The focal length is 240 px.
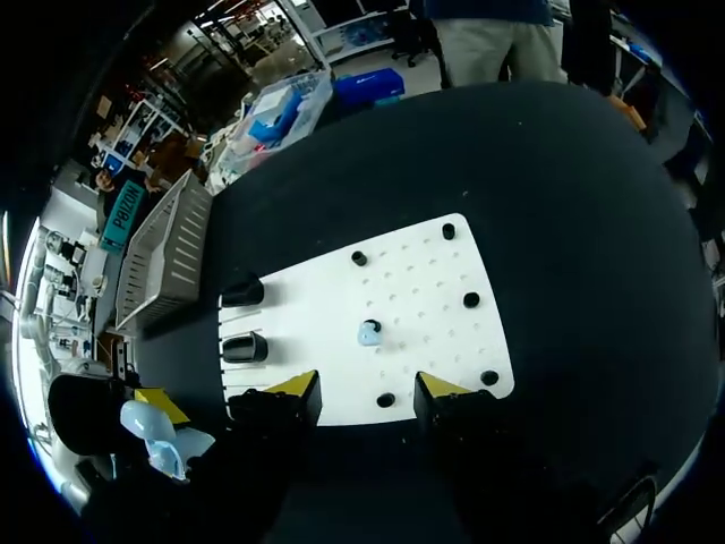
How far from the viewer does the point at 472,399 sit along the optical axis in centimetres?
8.1

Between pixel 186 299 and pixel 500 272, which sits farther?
pixel 186 299

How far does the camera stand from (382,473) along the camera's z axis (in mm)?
163

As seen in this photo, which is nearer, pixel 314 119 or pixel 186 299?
pixel 186 299

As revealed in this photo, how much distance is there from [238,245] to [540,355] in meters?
0.370

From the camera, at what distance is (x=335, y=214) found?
0.251 m

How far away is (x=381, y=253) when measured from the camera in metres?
0.209

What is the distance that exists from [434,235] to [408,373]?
117mm

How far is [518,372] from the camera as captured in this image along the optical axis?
0.502ft

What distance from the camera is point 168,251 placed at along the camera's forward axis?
25.2cm

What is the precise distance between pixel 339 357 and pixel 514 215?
0.205 m

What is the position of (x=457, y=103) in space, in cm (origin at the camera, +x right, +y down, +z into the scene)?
(12.5, -25.2, 24.5)

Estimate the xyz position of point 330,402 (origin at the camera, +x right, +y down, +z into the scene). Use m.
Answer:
(-0.032, 0.103, 0.188)

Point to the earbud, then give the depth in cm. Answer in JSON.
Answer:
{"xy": [370, 332], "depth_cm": 18.0}

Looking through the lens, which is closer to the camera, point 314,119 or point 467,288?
point 467,288

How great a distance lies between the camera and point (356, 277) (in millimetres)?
211

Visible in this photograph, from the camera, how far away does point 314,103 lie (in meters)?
0.492

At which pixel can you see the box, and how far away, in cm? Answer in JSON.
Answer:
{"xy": [170, 245], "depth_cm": 25.8}

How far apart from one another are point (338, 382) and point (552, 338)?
185mm
